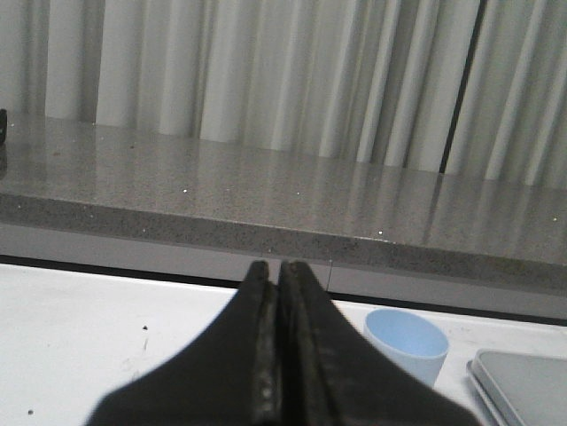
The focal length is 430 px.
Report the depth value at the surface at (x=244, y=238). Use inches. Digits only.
23.0
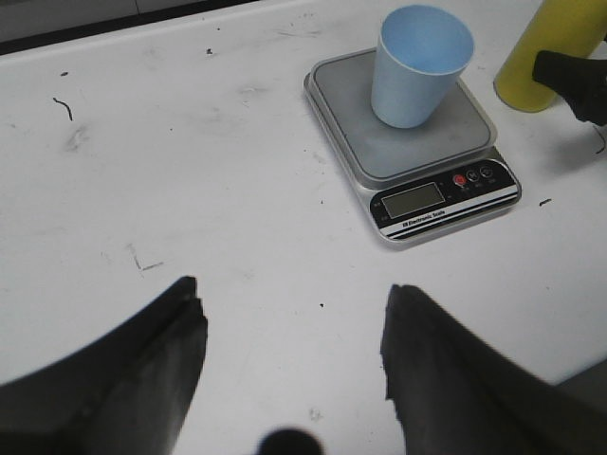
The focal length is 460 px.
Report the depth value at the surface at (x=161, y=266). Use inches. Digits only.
15.2
